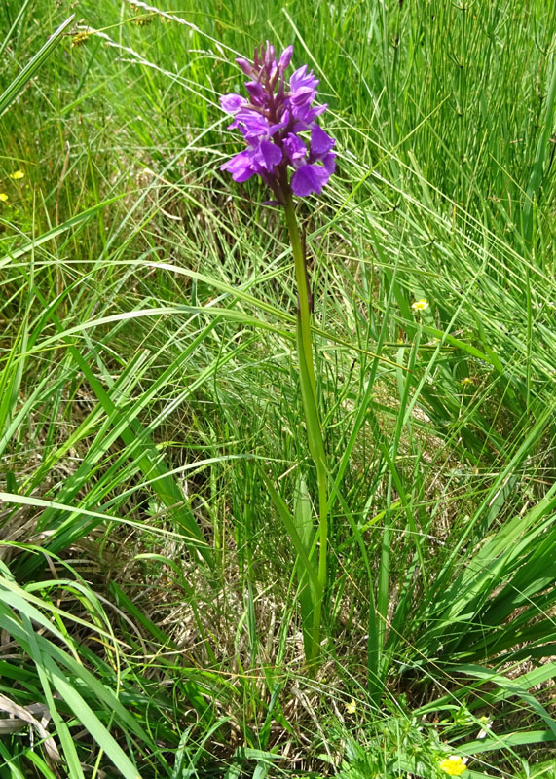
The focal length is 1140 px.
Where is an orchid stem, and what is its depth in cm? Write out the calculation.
Location: (312, 421)
Opposite edges: (292, 199), (315, 662)
Size in pixels = √((315 - 292)² + (662 - 199)²) = 464 px
Actual size ≈ 24.0 cm
Depth = focal length · actual size / size in pixels = 1140 · 24.0 / 464 = 59.0 cm
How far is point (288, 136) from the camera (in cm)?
55.8
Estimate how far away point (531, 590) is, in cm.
68.7
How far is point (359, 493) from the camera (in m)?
0.728
